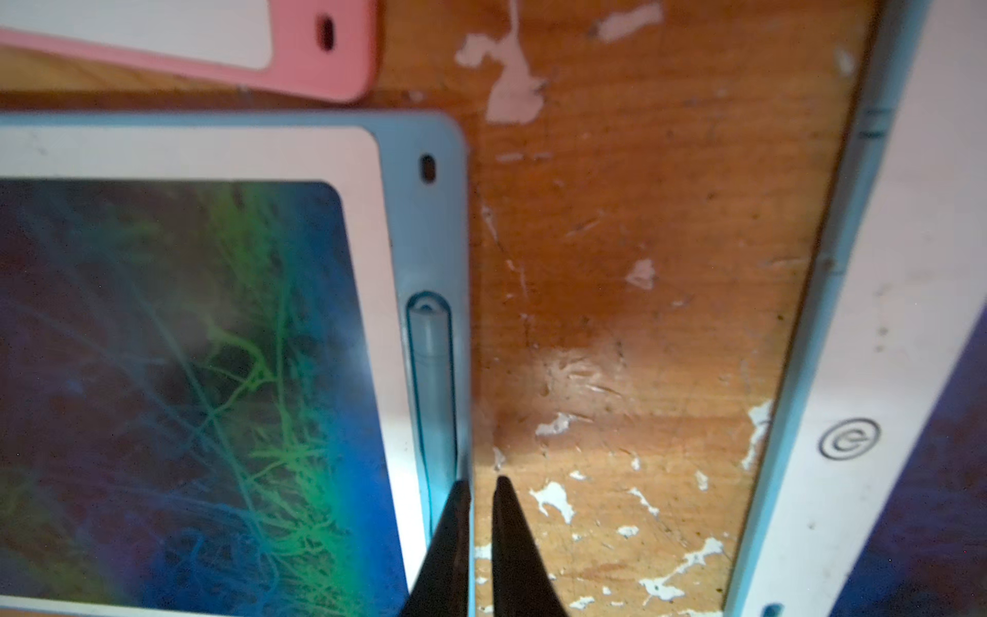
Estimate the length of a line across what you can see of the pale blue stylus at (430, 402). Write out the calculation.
True size ~ 1.0 cm
Endpoints: (416, 404), (455, 401)
Apparent size = sqrt((455 - 416)**2 + (404 - 401)**2) = 39 px
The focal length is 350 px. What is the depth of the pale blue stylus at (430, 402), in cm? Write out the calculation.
Distance = focal length * true size / apparent size = 350 * 1.0 / 39 = 9.0 cm
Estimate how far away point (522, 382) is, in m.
0.090
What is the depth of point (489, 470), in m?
0.104
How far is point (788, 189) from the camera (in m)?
0.066
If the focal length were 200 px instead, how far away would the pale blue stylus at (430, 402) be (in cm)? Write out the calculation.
Distance = focal length * true size / apparent size = 200 * 1.0 / 39 = 5.1 cm
